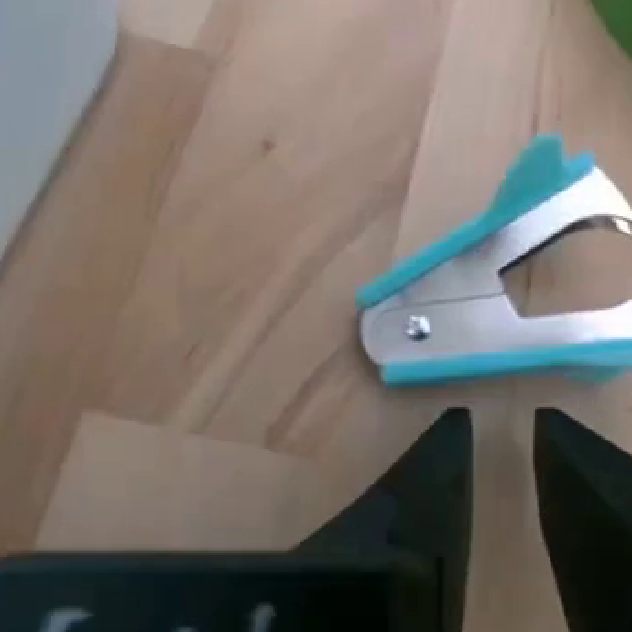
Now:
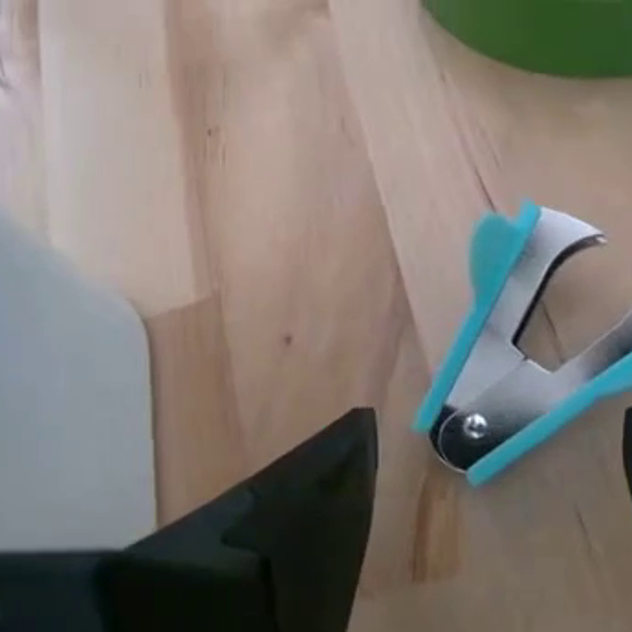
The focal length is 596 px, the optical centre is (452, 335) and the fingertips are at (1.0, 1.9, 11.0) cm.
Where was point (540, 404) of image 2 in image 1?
[492, 341]
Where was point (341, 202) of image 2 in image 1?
[396, 55]
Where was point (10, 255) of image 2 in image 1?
out of view
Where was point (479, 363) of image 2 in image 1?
[455, 272]
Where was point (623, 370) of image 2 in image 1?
[591, 350]
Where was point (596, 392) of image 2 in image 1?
[553, 357]
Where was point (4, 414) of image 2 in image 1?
out of view
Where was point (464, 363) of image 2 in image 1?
[442, 263]
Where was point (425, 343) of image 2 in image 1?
[403, 230]
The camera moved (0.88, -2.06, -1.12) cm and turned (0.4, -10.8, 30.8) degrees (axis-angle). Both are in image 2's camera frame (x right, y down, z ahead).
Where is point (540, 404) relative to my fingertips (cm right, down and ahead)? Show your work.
In image 1: (492, 341)
Lens distortion: small
Corrected for the turn = (492, 341) rotated by (-0.4, 10.8, -30.8) degrees = (601, 293)
Disparity in y = 293 − 404 = -111 px
Pixels from centre = 293 − 335 = -42 px
Depth = (focal length × move down − pixels from centre × move ahead) / disparity = (596 × (-2.06) − (-42) × (-1.12)) / (-111) = (-1227.76 − 47.04) / (-111) = -1274.8 / (-111) = 11.5 cm
Right of the camera = (x − centre x) × depth / focal length = (540 − 452) × 11.5 / 596 = 1.7 cm
Down from the camera = (y − centre y) × depth / focal length = (404 − 335) × 11.5 / 596 = 1.3 cm
From the fingertips = (right, down, depth) − fingertips = (1.7, 1.3, 11.5) − (1.0, 1.9, 11.0) = (0.7, -0.6, 0.5) cm
Would closing now pinch that exact spot? maybe
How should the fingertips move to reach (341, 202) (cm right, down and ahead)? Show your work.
In image 1: (396, 55)
Lens distortion: small
Corrected for the turn = (396, 55) rotated by (-0.4, 10.8, -30.8) degrees = (372, 103)
Disparity in y = 103 − 202 = -99 px
Pixels from centre = 103 − 335 = -232 px
Depth = (focal length × move down − pixels from centre × move ahead) / disparity = (596 × (-2.06) − (-232) × (-1.12)) / (-99) = (-1227.76 − 259.84) / (-99) = -1487.6 / (-99) = 15.0 cm
Right of the camera = (x − centre x) × depth / focal length = (341 − 452) × 15.0 / 596 = -2.8 cm
Down from the camera = (y − centre y) × depth / focal length = (202 − 335) × 15.0 / 596 = -3.3 cm
From the fingertips = (right, down, depth) − fingertips = (-2.8, -3.3, 15.0) − (1.0, 1.9, 11.0) = (-3.8, -5.2, 4.0) cm
Would closing now pinch that exact spot? no
